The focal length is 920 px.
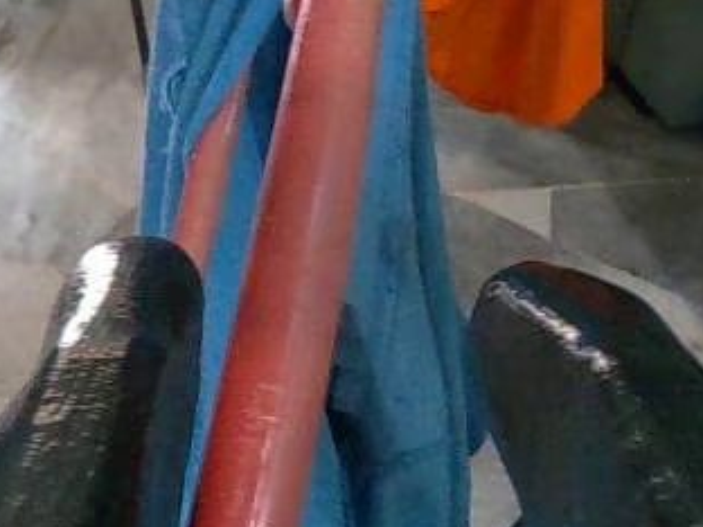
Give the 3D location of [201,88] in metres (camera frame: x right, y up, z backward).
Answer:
(-0.028, 0.033, -0.172)

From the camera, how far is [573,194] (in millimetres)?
1247

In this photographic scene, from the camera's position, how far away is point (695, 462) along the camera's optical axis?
6.7 cm

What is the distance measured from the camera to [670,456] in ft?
0.221

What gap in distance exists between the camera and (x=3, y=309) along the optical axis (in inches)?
42.54

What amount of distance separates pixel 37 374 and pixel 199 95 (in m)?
0.109

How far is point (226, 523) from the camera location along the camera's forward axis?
0.076 m

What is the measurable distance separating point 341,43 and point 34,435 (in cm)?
6.4

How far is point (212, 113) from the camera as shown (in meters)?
0.170

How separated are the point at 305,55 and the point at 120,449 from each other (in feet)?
0.202

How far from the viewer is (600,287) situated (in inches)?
3.68

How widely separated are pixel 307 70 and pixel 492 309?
36 mm

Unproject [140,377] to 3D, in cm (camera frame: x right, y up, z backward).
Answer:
(-1.7, -0.9, -7.1)

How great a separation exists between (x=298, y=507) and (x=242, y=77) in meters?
0.102

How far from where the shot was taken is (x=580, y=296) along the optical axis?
92 millimetres

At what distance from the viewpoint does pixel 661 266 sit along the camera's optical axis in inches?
45.68

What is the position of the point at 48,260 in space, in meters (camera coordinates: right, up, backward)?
(-0.386, 0.004, -1.139)
